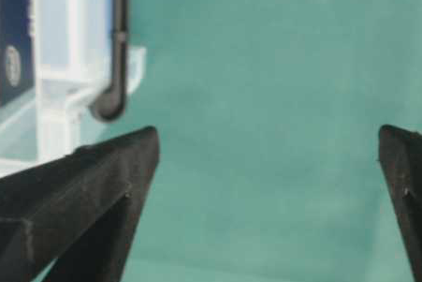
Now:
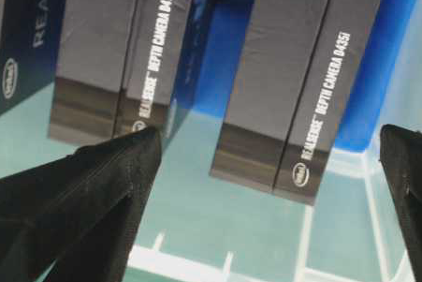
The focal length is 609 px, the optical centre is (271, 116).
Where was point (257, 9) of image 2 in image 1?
out of view
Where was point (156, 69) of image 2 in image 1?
out of view
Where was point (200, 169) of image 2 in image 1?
out of view
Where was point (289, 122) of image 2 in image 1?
out of view
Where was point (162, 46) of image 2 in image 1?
out of view
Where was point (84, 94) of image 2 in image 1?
out of view
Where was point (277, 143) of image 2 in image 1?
out of view
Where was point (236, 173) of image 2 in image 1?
out of view
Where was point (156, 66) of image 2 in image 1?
out of view
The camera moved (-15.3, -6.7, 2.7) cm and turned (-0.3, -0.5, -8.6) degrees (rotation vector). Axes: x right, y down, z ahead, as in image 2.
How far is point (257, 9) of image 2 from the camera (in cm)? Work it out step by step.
Same point in image 1: out of view, so can't triangulate
Depth by eye: about 26.8 cm
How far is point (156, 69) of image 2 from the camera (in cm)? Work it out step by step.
Same point in image 1: out of view, so can't triangulate
Depth by eye: about 28.2 cm
